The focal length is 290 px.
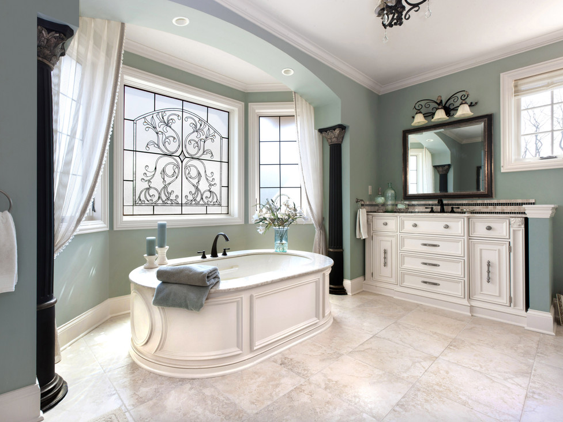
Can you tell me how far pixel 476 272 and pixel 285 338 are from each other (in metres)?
2.09

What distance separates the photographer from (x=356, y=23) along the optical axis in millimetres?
2696

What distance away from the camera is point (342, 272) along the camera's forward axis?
3.67 metres

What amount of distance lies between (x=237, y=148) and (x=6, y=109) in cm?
263

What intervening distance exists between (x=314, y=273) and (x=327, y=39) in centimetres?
236

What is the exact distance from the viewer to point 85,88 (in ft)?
6.75

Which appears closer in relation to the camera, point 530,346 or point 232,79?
point 530,346

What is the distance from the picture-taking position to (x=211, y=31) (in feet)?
7.98

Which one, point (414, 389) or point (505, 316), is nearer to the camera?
point (414, 389)

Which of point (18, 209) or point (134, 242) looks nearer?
point (18, 209)

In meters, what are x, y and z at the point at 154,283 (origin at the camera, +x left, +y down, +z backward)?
(0.85, 0.48, -1.92)

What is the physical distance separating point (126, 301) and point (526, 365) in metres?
3.37

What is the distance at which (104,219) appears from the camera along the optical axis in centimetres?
273

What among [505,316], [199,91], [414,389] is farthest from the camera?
[199,91]

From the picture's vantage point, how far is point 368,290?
376cm

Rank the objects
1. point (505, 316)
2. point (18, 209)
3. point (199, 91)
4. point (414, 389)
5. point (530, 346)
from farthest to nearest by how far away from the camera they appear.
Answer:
1. point (199, 91)
2. point (505, 316)
3. point (530, 346)
4. point (414, 389)
5. point (18, 209)

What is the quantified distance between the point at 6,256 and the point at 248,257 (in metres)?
2.06

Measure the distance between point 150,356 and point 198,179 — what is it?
2.15 meters

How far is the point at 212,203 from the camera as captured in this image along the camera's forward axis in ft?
12.1

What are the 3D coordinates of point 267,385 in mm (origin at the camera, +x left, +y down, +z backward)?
(82, 1053, -1739)

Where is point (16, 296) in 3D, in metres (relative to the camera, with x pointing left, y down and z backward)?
(1.25, 0.40, -1.35)

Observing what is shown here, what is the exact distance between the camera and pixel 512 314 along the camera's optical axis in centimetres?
270

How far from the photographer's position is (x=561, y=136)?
2823mm
